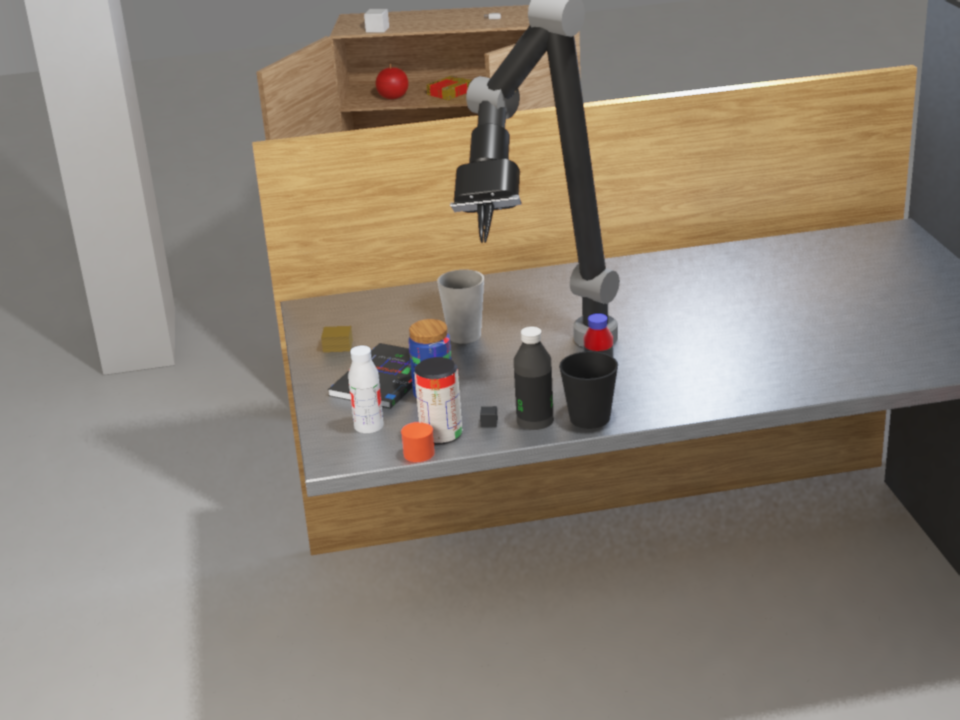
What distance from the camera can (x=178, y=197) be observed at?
495.2 centimetres

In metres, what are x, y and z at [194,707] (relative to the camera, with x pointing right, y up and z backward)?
(-0.532, -0.648, -2.666)

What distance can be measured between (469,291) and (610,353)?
0.931 ft

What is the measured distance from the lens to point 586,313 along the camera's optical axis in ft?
8.033

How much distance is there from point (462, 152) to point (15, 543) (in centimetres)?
136.0

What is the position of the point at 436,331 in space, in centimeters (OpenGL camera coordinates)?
(-6.9, 4.5, -228.1)

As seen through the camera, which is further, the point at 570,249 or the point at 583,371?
the point at 570,249

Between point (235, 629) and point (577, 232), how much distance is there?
1110 mm

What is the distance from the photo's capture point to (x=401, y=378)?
7.821ft

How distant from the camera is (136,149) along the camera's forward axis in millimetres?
3607

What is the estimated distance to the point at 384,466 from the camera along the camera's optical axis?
2172 millimetres

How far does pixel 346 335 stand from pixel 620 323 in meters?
0.485

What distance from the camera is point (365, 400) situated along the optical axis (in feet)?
7.325

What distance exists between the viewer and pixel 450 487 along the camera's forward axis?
3.049 m

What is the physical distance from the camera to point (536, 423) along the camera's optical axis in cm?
223.3

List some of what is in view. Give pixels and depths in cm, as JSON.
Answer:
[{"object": "block", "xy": [337, 339], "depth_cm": 249.6}, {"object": "can", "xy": [439, 398], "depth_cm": 217.7}]

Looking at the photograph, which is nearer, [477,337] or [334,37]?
[477,337]
